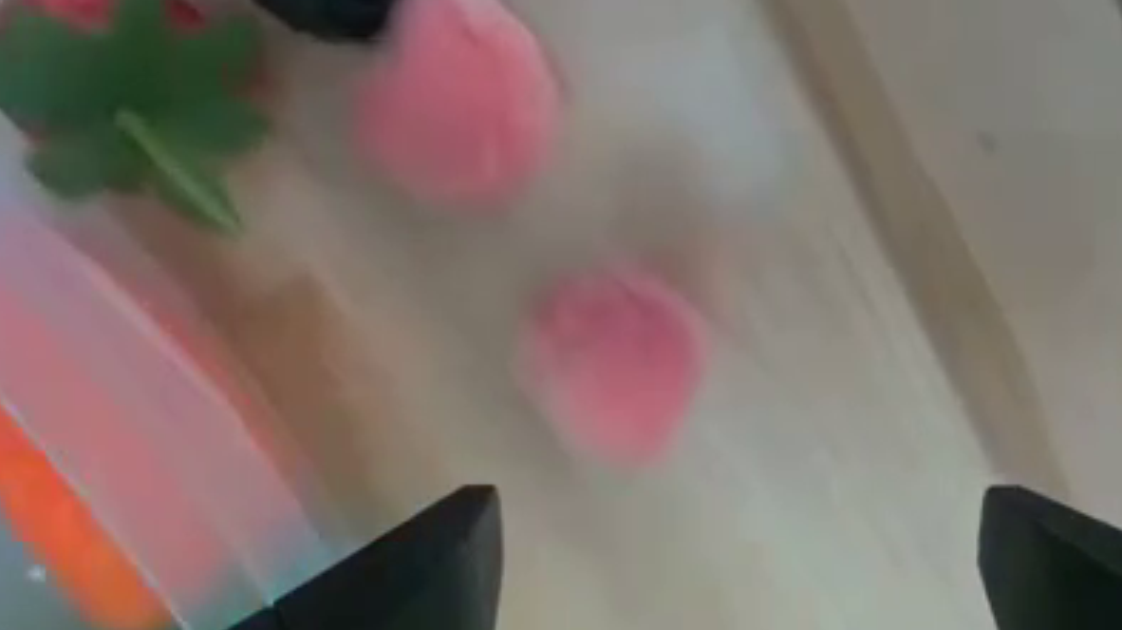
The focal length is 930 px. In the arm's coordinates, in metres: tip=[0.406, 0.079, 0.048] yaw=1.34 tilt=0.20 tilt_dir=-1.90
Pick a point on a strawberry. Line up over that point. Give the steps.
Strawberry: at (118, 52)
Spot straight below the gripper: (806, 380)
Gap right in the picture ≈ -0.096 m
Gap up in the picture ≈ 0.053 m
Picture right, in the arm's axes = (cos(yaw), sin(yaw)) = (cos(1.34), sin(1.34)) = (0.229, 0.973)
Picture up, in the arm's axes = (-sin(yaw), cos(yaw)) = (-0.973, 0.229)
Move = gap right × picture right + gap up × picture up = -0.096 × (0.229, 0.973) + 0.053 × (-0.973, 0.229) = (-0.074, -0.081) m
New position = tip + move = (0.406, 0.079) + (-0.074, -0.081) = (0.332, -0.002) m
Length of the move = √((-0.074)² + (-0.081)²) = 0.110 m
Lined up before moving (within 0.02 m)? 0.110 ≥ 0.02, so no
